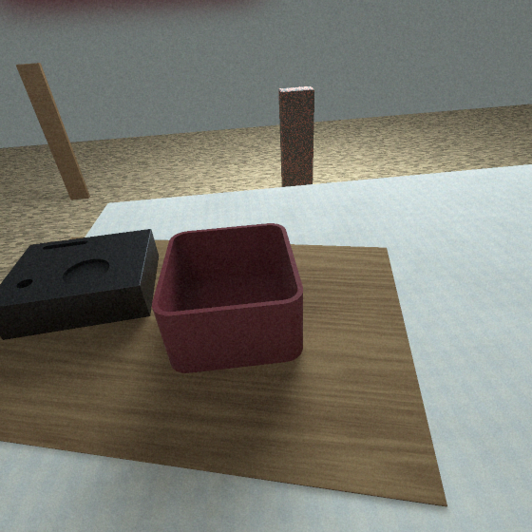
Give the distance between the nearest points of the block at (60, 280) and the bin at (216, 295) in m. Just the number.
0.027

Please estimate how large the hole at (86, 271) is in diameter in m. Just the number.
0.043

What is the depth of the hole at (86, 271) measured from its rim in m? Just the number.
0.004

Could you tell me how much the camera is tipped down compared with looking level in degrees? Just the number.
35

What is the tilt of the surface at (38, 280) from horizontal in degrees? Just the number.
1

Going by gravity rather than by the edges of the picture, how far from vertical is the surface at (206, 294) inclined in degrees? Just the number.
90

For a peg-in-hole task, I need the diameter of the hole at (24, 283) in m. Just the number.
0.014

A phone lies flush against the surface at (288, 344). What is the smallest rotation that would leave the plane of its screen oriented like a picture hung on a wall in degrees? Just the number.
0

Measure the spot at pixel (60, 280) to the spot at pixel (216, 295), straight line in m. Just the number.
0.147

